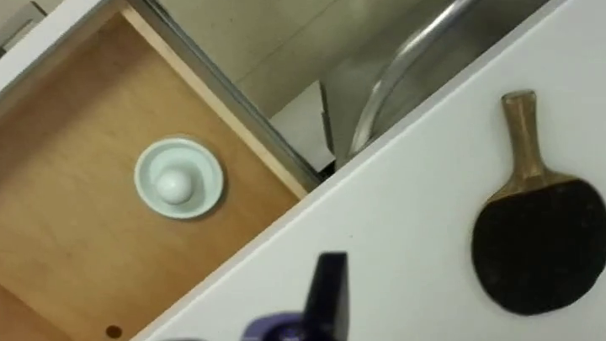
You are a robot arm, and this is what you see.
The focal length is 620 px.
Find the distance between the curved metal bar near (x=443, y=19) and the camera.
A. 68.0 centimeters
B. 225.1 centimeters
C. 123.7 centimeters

A

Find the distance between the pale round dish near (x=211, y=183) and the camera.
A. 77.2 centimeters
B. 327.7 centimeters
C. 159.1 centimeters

A

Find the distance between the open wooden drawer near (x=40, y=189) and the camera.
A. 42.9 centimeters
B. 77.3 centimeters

B

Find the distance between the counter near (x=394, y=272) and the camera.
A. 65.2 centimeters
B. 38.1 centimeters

A

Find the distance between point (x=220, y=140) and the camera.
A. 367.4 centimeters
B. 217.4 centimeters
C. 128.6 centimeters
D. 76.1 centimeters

D

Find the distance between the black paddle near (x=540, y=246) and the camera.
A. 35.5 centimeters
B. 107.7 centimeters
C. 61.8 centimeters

C

